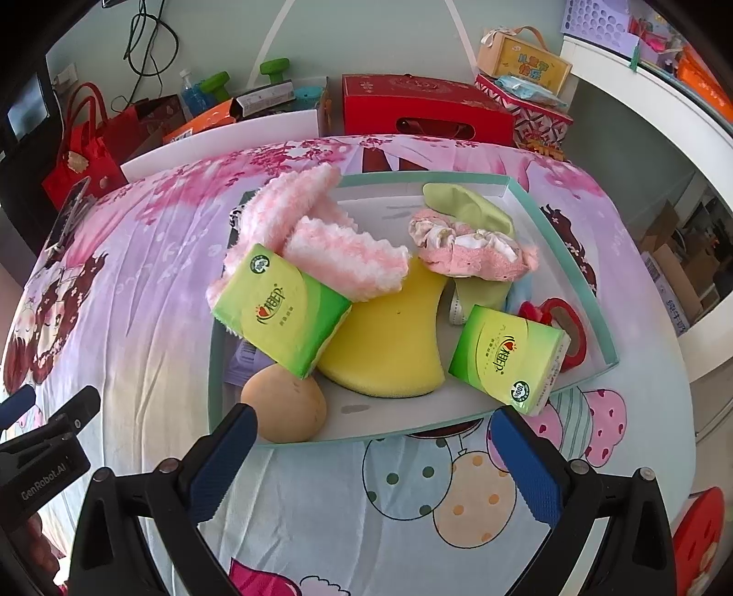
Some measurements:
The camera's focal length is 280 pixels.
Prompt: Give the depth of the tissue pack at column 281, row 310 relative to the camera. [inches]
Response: The tissue pack at column 281, row 310 sits about 5.4 inches away.

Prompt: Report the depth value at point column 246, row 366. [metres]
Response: Approximately 0.165 metres.

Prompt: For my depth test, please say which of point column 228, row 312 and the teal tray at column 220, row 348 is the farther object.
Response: The teal tray at column 220, row 348.

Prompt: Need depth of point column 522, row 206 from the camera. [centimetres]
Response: 25.7 centimetres.

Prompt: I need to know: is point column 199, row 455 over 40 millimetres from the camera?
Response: Yes

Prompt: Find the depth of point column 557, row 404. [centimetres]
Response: Roughly 17.1 centimetres.

